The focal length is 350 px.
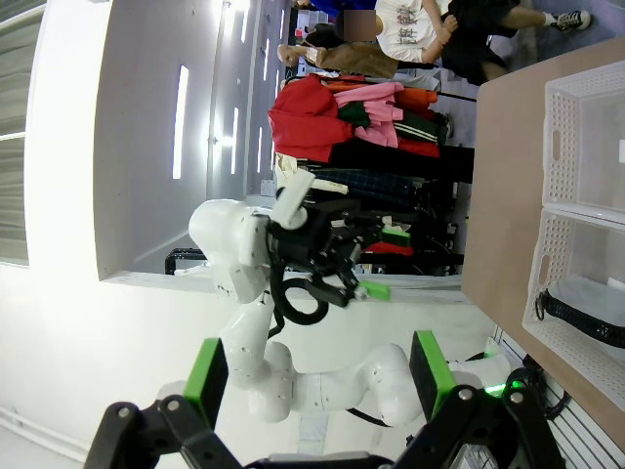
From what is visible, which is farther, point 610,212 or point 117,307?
point 117,307

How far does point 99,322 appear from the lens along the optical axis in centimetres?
186.2

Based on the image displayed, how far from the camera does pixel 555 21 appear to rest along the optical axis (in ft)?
3.95

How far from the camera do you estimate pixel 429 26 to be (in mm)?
1818

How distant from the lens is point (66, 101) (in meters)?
1.62

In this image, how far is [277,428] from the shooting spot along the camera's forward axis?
2031mm

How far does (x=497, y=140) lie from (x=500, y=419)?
830 millimetres

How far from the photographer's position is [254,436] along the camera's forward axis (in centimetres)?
203.3

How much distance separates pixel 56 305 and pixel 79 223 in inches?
23.83

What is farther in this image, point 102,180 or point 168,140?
point 168,140

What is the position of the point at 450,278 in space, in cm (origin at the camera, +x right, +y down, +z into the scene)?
(96.5, 26.9, 234.8)

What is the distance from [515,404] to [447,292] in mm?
2145

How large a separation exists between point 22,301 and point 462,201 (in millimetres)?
3520

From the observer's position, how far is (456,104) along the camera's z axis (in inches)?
111.23

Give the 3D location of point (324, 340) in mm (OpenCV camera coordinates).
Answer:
(64, 554, 1911)

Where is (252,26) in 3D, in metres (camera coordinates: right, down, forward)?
(-0.922, -3.246, 4.649)

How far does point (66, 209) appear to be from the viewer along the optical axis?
1.73 m

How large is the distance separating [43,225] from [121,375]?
107.6 cm

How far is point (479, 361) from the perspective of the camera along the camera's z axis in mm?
884

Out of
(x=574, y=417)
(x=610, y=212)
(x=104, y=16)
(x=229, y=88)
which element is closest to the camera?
(x=610, y=212)

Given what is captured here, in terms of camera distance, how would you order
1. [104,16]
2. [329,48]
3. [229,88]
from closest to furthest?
[104,16], [329,48], [229,88]

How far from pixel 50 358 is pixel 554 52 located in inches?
146.70

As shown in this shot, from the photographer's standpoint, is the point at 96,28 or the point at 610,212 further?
the point at 96,28
